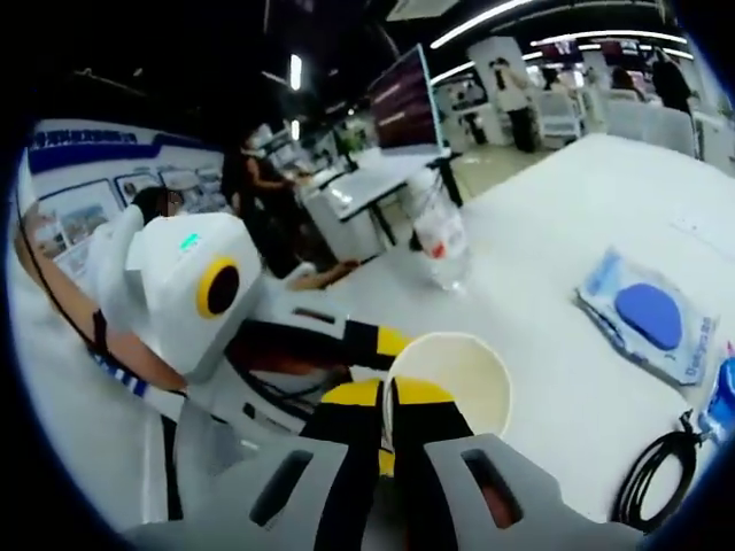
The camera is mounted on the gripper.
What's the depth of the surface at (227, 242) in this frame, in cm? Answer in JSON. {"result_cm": 8.1}
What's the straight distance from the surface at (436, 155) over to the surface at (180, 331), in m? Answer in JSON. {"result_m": 0.476}
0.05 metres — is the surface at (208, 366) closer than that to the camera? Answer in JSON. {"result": false}
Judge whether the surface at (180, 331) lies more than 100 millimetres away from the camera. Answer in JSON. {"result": false}
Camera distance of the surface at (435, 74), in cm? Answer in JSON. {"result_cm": 361.9}
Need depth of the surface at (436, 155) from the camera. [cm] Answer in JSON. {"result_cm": 42.9}
